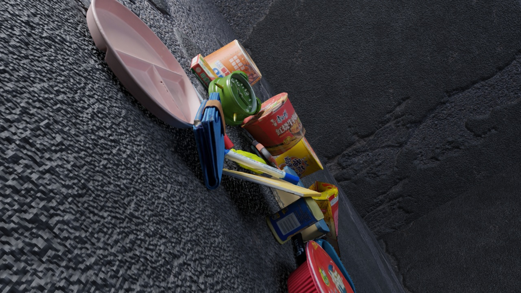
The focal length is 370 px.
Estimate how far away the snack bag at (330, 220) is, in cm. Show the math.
Edges: (315, 181), (340, 257)
Physical span across the line of sight ≈ 20.4 cm
Span in the image = √((340 − 315)² + (257 − 181)²) = 80 px
Distance = focal length × physical span / span in the image = 370 × 20.4 / 80 = 94.3 cm
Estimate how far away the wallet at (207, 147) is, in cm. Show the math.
Edges: (203, 101), (216, 188)
Physical span across the line of sight ≈ 13.1 cm
Span in the image = √((216 − 203)² + (188 − 101)²) = 88 px
Distance = focal length × physical span / span in the image = 370 × 13.1 / 88 = 55.1 cm
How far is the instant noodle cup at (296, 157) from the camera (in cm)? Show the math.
Edges: (279, 167), (311, 146)
Physical span across the line of sight ≈ 11.0 cm
Span in the image = √((311 − 279)² + (167 − 146)²) = 38 px
Distance = focal length × physical span / span in the image = 370 × 11.0 / 38 = 107.1 cm
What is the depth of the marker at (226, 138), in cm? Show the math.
Edges: (194, 86), (231, 148)
Physical span across the line of sight ≈ 13.8 cm
Span in the image = √((231 − 194)² + (148 − 86)²) = 72 px
Distance = focal length × physical span / span in the image = 370 × 13.8 / 72 = 70.9 cm
